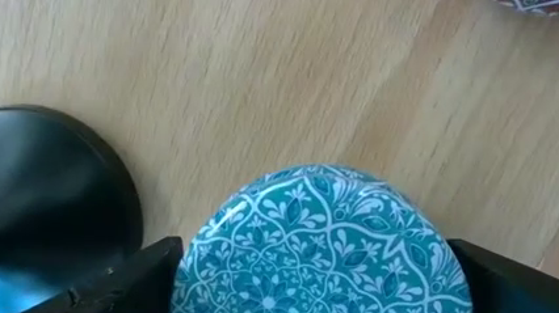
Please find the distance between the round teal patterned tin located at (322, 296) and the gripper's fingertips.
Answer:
Roughly 2.7 centimetres.
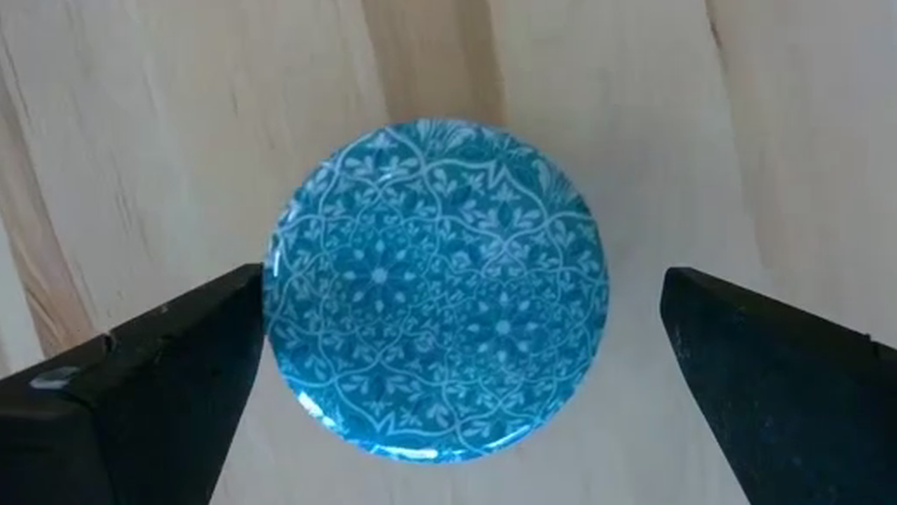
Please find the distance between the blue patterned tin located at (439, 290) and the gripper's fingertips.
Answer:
Roughly 1.5 centimetres.
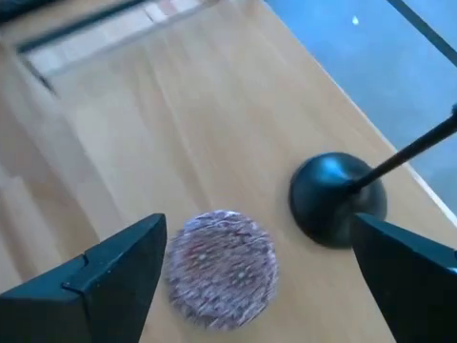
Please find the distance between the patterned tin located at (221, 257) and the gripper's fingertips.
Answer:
Roughly 6.3 centimetres.
